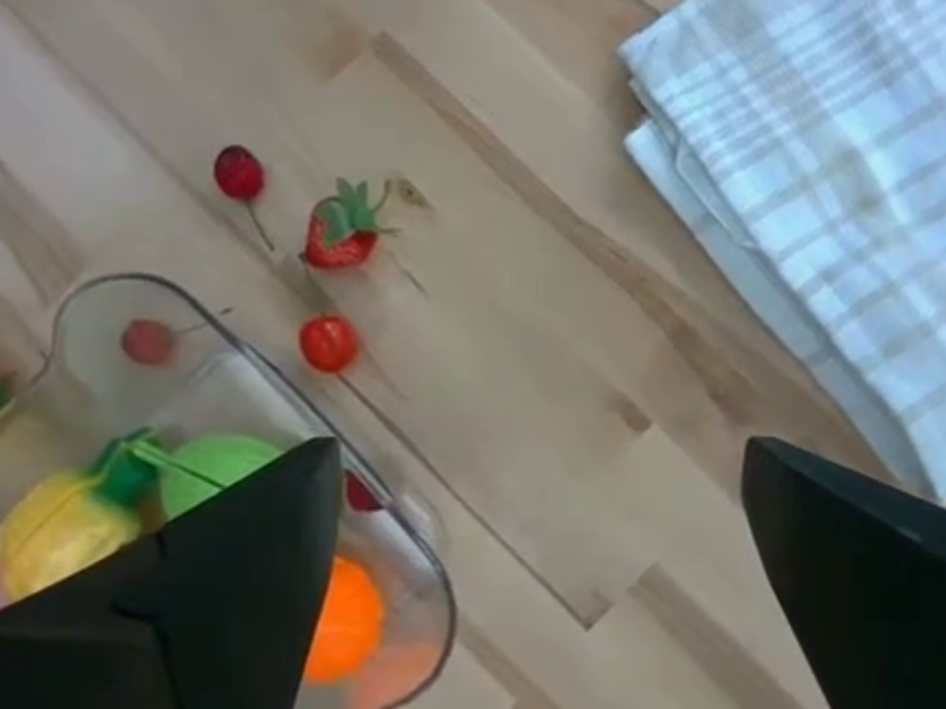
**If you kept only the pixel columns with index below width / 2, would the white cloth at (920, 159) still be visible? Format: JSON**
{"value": "no"}

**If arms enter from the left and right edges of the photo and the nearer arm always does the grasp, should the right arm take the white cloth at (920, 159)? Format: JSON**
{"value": "yes"}

